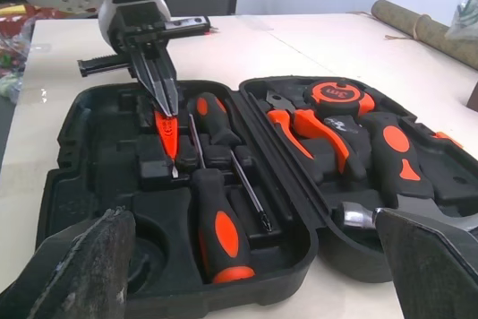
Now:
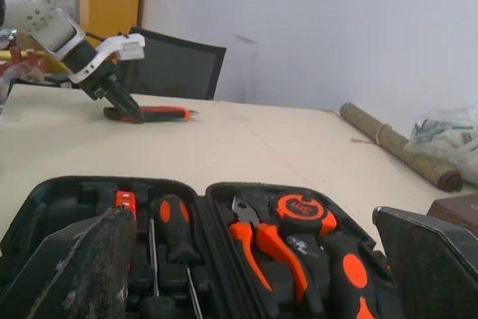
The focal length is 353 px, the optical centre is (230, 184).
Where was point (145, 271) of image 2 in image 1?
[191, 152]
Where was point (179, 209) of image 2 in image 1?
[215, 103]
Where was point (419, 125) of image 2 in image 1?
[462, 6]
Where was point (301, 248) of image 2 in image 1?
[339, 127]
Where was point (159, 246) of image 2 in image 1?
[201, 135]
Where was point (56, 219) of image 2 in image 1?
[102, 123]
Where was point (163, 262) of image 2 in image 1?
[206, 145]
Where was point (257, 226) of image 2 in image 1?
[293, 112]
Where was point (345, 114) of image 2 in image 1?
[376, 12]
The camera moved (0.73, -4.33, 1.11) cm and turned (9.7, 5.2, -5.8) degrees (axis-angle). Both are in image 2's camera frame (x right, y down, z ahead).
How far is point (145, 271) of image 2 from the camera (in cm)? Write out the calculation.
In image 1: (191, 152)
Lens distortion: small
Without the rotation = (191, 152) rotated by (-9.7, -5.2, 5.8) degrees = (159, 206)
Disparity in y = 206 - 271 = -65 px
Pixels from centre = 206 - 184 = 22 px
Depth = (focal length × move down - pixels from centre × move ahead) / disparity = (353 × (-4.33) - 22 × 1.11) / (-65) = (-1528.49 - 24.42) / (-65) = -1552.91 / (-65) = 23.9 cm
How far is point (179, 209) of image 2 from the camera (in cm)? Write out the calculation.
In image 1: (215, 103)
Lens distortion: small
Without the rotation = (215, 103) rotated by (-9.7, -5.2, 5.8) degrees = (189, 161)
Disparity in y = 161 - 209 = -48 px
Pixels from centre = 161 - 184 = -23 px
Depth = (focal length × move down - pixels from centre × move ahead) / disparity = (353 × (-4.33) - (-23) × 1.11) / (-48) = (-1528.49 - (-25.53)) / (-48) = -1502.96 / (-48) = 31.3 cm
